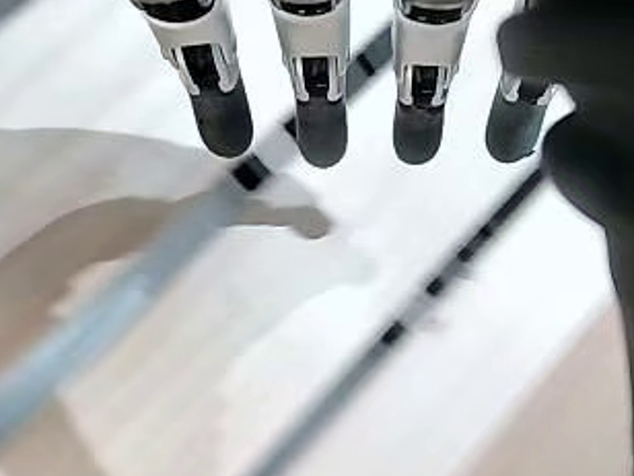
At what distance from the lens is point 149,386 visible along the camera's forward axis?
0.637ft

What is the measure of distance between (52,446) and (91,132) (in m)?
0.09

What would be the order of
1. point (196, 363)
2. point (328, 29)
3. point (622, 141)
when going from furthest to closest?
point (196, 363) > point (328, 29) > point (622, 141)

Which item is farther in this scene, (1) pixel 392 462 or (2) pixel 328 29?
(1) pixel 392 462

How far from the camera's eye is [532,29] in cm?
6.0

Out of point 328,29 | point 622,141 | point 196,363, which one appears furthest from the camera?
point 196,363

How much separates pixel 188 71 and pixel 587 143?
0.337 ft

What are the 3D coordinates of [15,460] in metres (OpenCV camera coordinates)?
(-0.083, 0.062, 0.182)

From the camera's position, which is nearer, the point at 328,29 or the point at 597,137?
the point at 597,137

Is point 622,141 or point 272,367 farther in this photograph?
point 272,367

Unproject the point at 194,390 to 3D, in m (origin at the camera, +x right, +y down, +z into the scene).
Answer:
(-0.037, 0.047, 0.199)

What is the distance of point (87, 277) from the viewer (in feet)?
0.60

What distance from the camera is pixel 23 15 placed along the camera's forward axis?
169 millimetres

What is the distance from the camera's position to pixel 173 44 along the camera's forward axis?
0.14 m

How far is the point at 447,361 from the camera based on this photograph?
0.22m

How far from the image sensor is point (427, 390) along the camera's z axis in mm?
223

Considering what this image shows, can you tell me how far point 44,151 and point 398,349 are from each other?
122 millimetres

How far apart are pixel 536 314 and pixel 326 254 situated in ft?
0.28

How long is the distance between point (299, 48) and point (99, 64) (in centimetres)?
6.0

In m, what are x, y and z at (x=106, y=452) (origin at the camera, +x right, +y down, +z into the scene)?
(-0.062, 0.064, 0.192)

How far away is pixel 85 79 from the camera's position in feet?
0.58

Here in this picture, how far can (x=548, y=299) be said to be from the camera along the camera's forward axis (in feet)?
0.76

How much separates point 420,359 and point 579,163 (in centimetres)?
16.9
